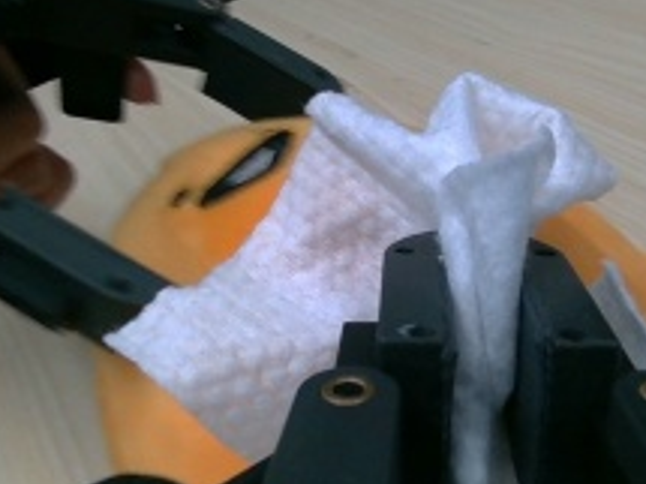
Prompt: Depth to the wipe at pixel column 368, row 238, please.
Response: around 12.3 cm

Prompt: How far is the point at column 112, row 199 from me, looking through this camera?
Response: around 35.2 cm

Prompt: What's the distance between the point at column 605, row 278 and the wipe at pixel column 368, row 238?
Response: around 4.4 cm

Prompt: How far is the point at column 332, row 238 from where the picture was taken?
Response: around 12.3 cm

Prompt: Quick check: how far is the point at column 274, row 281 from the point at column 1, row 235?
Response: around 4.8 cm

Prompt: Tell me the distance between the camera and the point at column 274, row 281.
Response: around 11.9 cm

